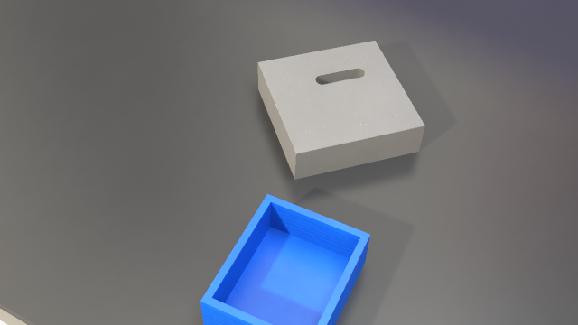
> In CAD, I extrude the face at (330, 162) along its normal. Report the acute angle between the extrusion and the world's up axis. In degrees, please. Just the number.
90
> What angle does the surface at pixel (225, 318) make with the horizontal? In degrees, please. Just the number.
90
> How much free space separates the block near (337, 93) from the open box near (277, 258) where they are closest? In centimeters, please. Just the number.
4.7
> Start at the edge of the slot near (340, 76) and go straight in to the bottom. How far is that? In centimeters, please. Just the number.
1.1
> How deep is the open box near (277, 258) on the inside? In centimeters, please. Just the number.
3.0
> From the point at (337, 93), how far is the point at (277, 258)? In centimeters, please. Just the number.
15.2
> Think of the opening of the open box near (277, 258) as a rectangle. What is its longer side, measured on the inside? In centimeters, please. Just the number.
8.5
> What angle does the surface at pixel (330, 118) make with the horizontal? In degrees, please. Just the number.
0
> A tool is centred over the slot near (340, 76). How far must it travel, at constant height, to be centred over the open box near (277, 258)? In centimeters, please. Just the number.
19.3
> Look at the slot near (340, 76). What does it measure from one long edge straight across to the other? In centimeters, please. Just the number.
1.1
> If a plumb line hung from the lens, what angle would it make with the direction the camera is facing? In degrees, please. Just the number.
40
